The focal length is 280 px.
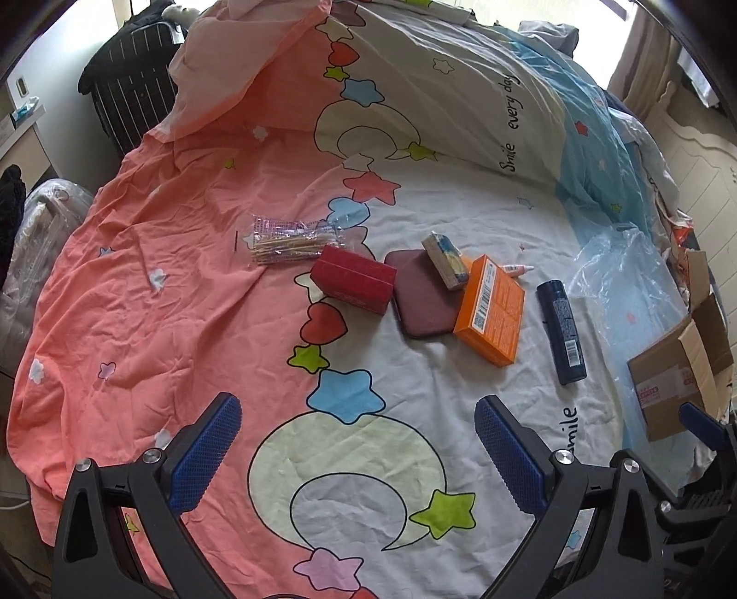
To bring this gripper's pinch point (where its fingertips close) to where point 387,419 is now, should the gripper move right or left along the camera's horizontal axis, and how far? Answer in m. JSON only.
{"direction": "right", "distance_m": 0.028}

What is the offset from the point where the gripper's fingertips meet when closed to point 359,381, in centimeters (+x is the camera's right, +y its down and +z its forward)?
(0.2, 2.8, 13.4)

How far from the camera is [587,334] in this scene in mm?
310

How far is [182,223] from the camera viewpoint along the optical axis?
1.100ft

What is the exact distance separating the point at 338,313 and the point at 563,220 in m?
0.469

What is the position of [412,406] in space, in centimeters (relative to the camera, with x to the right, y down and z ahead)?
(5.2, 8.7, 25.7)

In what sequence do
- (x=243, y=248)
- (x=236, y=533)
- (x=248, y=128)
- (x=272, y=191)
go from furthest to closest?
(x=248, y=128) > (x=272, y=191) > (x=243, y=248) > (x=236, y=533)

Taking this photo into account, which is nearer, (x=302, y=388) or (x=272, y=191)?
(x=302, y=388)

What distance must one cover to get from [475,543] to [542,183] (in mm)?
601

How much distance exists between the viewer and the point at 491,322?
26.2 cm

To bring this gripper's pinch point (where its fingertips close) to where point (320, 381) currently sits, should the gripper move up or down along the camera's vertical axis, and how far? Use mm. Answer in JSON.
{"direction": "down", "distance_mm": 28}

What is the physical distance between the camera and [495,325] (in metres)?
0.263

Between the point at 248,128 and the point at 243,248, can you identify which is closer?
the point at 243,248

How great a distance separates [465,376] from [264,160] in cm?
40.9

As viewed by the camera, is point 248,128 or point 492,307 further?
point 248,128

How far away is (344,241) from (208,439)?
280 millimetres

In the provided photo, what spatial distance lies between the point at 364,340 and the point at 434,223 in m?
0.197

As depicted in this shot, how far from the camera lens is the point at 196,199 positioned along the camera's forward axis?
0.350 metres

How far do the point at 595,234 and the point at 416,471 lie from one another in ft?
1.730

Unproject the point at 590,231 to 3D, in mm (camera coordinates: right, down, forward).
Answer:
(453, -165, 396)

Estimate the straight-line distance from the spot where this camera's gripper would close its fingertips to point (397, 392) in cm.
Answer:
14.3

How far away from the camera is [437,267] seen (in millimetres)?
296

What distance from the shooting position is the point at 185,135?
0.341 metres

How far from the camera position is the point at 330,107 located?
1.219ft

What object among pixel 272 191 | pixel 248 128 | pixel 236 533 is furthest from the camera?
pixel 248 128

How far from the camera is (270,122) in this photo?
37.6 centimetres

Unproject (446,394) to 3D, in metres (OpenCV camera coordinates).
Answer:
(0.088, 0.078, 0.264)
